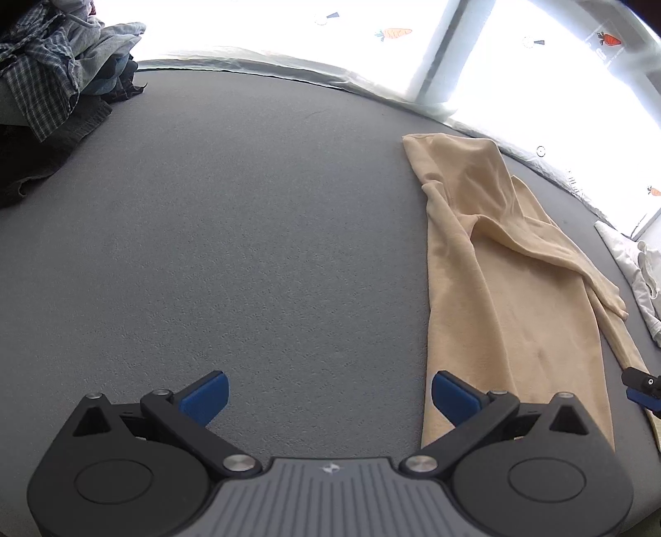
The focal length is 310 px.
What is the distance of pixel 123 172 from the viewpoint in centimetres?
25.2

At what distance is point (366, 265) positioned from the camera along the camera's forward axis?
0.256 m

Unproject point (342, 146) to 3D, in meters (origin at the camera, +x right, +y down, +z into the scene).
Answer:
(0.016, -0.199, 0.361)

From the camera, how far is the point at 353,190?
312mm

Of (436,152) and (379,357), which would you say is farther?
(436,152)

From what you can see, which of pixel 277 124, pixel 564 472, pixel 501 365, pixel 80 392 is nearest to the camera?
pixel 564 472

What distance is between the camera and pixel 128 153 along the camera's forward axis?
27.1 cm

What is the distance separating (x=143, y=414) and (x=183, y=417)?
19 millimetres

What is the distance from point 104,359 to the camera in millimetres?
161

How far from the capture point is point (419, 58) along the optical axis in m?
0.441

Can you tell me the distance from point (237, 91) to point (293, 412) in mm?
492

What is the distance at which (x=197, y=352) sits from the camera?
0.600 ft

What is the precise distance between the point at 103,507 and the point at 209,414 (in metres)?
0.075

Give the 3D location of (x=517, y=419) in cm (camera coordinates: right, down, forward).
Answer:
(6.0, 3.8, 8.0)

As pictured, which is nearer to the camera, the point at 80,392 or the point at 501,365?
the point at 80,392

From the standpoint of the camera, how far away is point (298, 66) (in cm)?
48.5

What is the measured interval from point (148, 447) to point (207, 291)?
0.161m

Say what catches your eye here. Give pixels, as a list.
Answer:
- checked shirt [50, 78]
